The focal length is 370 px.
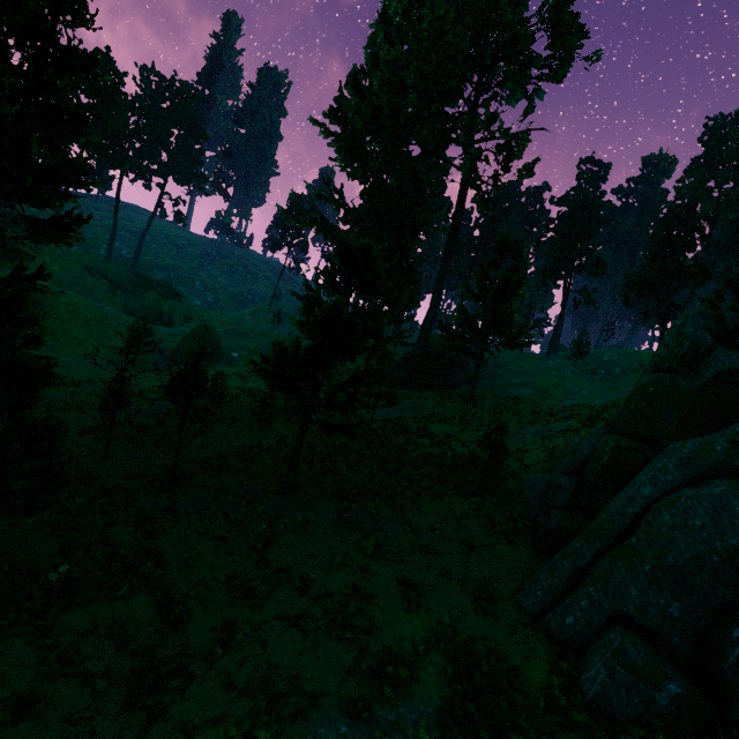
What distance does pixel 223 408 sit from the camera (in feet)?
104

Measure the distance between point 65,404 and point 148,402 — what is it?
5304mm

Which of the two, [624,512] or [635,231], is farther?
[635,231]

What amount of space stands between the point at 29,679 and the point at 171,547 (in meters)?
5.18

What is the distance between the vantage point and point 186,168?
68.3 meters

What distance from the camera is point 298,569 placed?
1154 cm

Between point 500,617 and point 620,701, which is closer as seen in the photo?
point 620,701

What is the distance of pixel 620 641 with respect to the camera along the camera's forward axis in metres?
8.62

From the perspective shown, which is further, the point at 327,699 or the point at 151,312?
the point at 151,312

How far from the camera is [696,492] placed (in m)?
10.4

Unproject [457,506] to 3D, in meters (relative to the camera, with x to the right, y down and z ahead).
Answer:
(3.83, 5.93, 16.00)

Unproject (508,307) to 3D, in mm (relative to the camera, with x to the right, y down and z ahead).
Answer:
(11903, -5285, 31609)

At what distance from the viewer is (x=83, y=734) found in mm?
6824

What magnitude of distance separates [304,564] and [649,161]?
98.8m

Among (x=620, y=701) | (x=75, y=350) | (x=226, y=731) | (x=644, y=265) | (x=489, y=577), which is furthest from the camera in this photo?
(x=644, y=265)

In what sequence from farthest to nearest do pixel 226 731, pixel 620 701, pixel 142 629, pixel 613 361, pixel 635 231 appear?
pixel 635 231 > pixel 613 361 > pixel 142 629 > pixel 620 701 > pixel 226 731

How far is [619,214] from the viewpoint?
248 ft

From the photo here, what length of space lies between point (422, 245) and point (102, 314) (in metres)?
52.0

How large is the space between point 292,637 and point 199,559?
4997 mm

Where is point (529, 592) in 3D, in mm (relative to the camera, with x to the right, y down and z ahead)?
(4954, 6921, 11445)

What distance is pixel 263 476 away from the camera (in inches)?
707

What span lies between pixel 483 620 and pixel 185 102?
86011mm

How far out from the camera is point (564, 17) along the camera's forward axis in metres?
33.7
